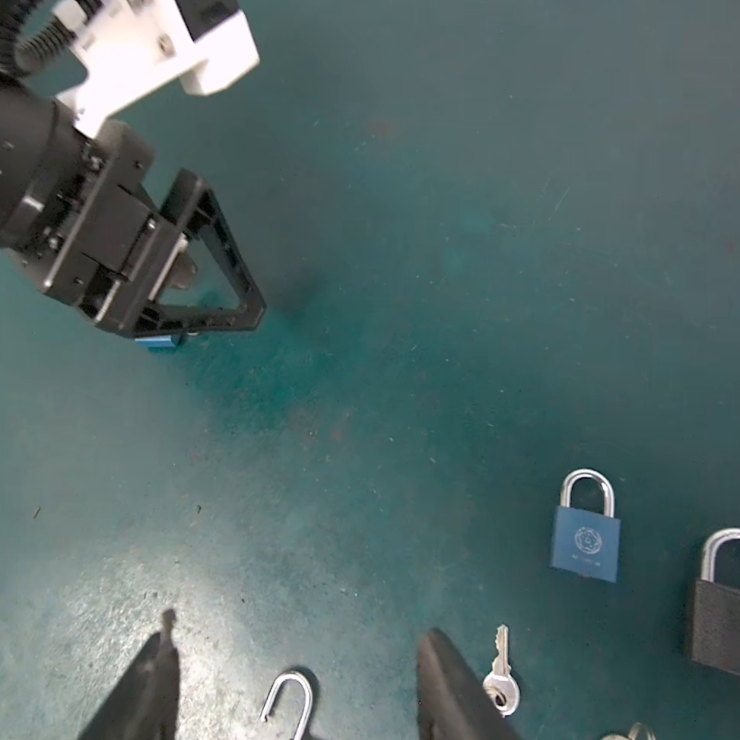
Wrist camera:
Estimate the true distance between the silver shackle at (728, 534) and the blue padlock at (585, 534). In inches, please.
2.0 inches
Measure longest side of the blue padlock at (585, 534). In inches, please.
1.7 inches
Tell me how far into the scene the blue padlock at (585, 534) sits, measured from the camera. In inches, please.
8.5 inches
